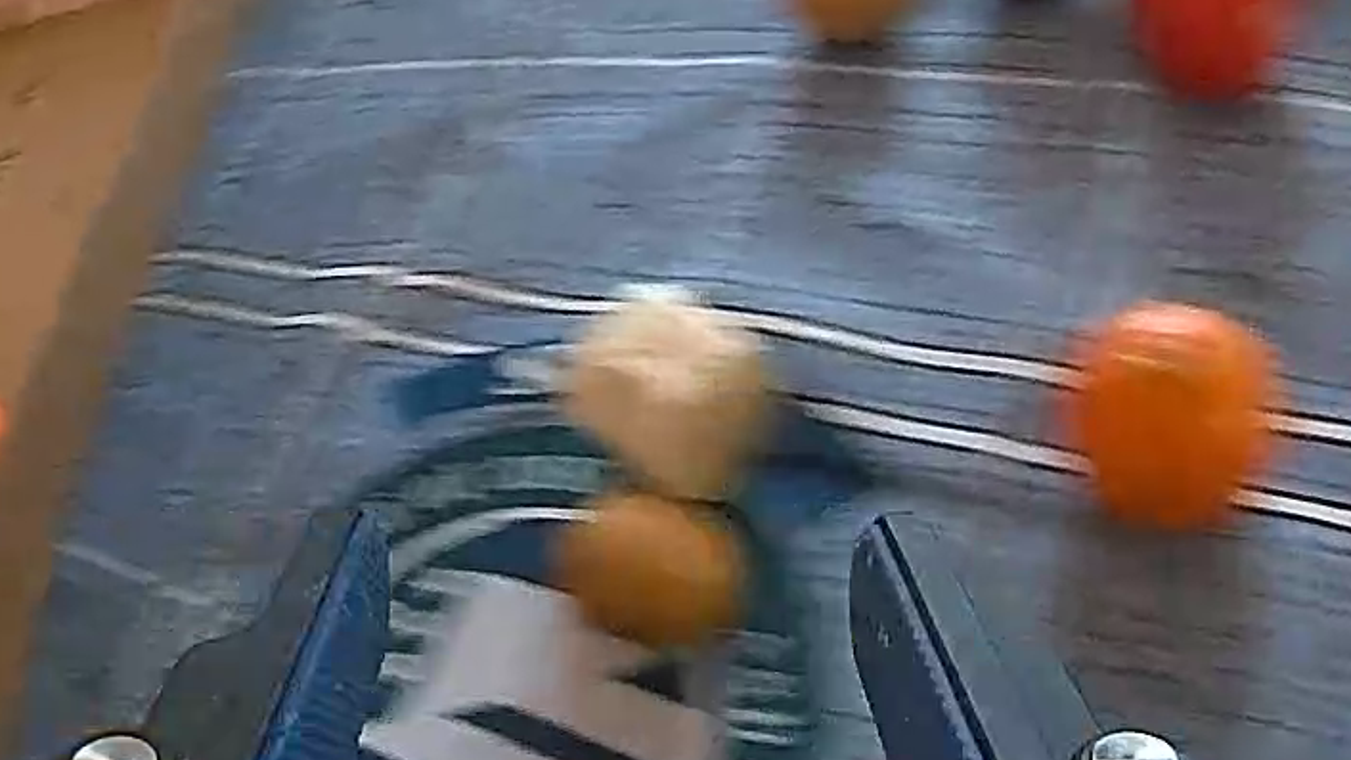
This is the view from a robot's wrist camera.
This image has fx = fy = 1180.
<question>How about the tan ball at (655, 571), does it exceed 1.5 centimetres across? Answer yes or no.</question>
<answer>Yes</answer>
